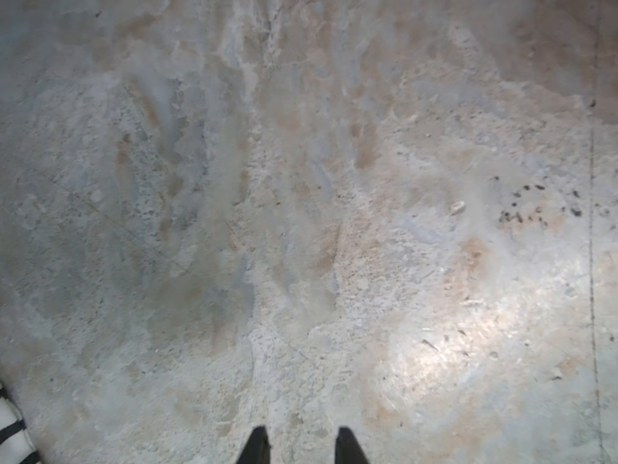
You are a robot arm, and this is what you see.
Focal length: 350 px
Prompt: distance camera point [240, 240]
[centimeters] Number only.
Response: 14.8

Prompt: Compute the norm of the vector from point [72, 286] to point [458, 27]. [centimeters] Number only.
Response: 19.0

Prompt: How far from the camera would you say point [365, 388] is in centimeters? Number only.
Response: 15.6

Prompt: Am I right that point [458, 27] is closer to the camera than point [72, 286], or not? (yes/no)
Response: Yes

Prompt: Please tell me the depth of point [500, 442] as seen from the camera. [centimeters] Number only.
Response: 15.7

